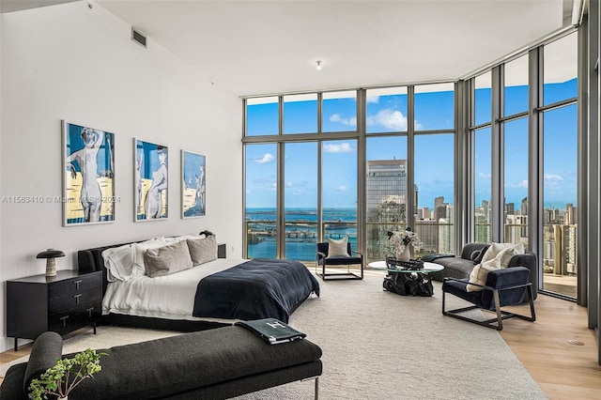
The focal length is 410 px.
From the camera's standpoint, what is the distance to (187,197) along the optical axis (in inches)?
256

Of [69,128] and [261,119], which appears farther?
[261,119]

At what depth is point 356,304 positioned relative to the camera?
5.32 meters

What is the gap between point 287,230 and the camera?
854cm

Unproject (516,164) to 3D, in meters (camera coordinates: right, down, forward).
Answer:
(3.35, -0.55, 6.39)

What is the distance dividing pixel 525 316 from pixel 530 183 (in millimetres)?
2194

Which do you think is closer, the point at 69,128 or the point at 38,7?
the point at 38,7

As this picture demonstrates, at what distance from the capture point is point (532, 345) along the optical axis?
3.82 m

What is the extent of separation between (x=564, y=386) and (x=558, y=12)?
4.18 metres

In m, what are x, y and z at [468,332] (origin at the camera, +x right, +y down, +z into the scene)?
(1.70, 1.34, 4.15)

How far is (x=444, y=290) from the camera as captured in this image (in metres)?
4.69

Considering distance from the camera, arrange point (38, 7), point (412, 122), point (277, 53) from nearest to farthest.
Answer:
point (38, 7) < point (277, 53) < point (412, 122)

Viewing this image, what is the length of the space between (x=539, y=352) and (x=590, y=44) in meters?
3.08

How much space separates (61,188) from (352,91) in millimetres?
5630

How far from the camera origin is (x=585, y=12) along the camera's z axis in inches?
189

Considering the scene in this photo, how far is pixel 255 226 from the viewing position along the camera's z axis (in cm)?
874

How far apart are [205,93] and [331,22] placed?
9.66ft

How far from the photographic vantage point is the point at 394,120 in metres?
7.95

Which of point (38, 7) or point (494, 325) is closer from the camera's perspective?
point (38, 7)

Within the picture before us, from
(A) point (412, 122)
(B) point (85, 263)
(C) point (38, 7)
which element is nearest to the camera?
(C) point (38, 7)

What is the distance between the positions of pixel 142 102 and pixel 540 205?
576 centimetres

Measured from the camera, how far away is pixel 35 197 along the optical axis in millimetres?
3871

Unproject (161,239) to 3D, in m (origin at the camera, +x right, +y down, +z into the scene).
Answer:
(-1.81, 0.52, 5.38)
